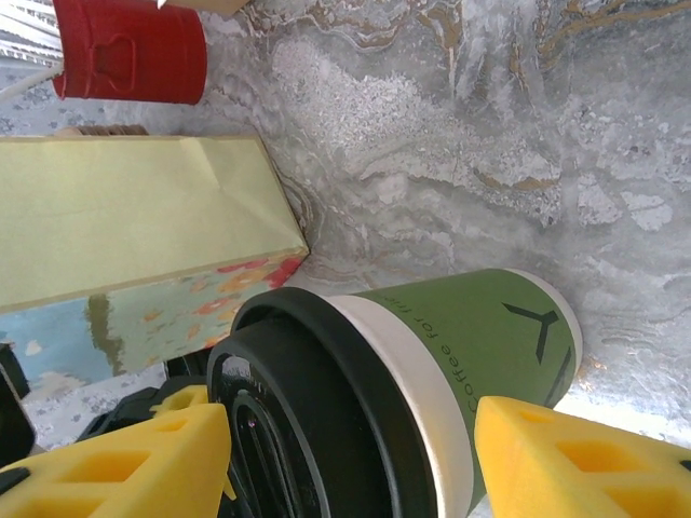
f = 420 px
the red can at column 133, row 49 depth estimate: 34.8cm
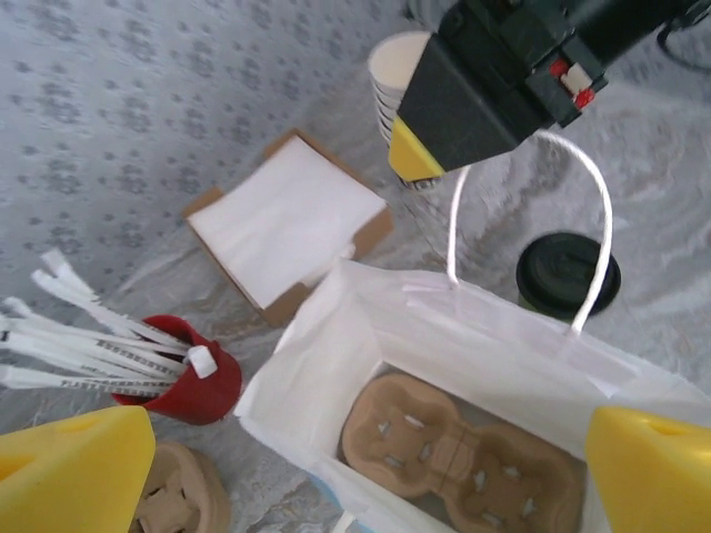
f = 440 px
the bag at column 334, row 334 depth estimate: 31.6cm
